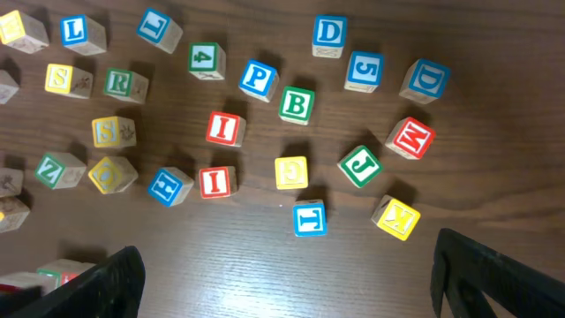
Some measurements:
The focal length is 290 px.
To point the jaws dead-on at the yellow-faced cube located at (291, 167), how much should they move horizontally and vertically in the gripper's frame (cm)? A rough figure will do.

1 cm right and 5 cm down.

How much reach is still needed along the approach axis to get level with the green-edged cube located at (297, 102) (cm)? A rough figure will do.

Approximately 20 cm.

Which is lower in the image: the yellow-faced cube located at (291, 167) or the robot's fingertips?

The robot's fingertips.

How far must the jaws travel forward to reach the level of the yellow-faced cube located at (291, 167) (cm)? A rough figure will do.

Approximately 18 cm.

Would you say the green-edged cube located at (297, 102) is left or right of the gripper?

Right.

